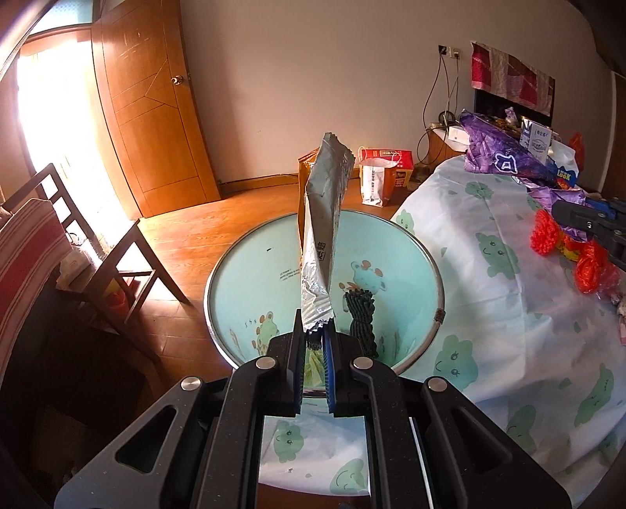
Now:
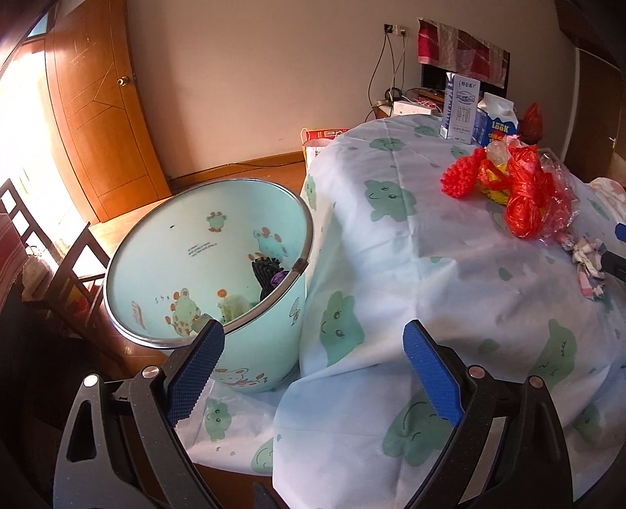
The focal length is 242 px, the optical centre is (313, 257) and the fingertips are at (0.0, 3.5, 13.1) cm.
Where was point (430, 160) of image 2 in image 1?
[514, 211]
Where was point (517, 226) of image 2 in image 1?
[583, 284]
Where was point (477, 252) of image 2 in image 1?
[561, 309]
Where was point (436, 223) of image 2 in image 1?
[533, 281]
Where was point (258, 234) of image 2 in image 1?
[356, 266]
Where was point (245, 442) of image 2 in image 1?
[320, 464]
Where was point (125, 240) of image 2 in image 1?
[224, 259]
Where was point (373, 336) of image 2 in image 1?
[487, 376]
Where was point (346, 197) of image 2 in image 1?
[460, 247]
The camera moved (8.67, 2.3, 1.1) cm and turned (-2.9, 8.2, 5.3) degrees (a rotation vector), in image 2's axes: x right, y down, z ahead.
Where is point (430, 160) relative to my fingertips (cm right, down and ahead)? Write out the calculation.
Same point in image 1: (514, 211)
Lens distortion: too large to triangulate
Depth ≈ 26.8 cm
Right of the camera ≈ 15.2 cm
Down from the camera ≈ -12.5 cm
From the fingertips = (right, down, depth) - fingertips = (15.2, -12.5, 26.8) - (0.0, 3.5, 13.1) = (15.2, -16.0, 13.7) cm
Is that point where the fingertips would close? no
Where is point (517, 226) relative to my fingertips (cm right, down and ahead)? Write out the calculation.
Same point in image 1: (583, 284)
Lens distortion: too large to triangulate
Depth ≈ 15.7 cm
Right of the camera ≈ 18.3 cm
Down from the camera ≈ -2.7 cm
From the fingertips = (right, down, depth) - fingertips = (18.3, -2.7, 15.7) - (0.0, 3.5, 13.1) = (18.3, -6.2, 2.6) cm
Is that point where the fingertips would close? no
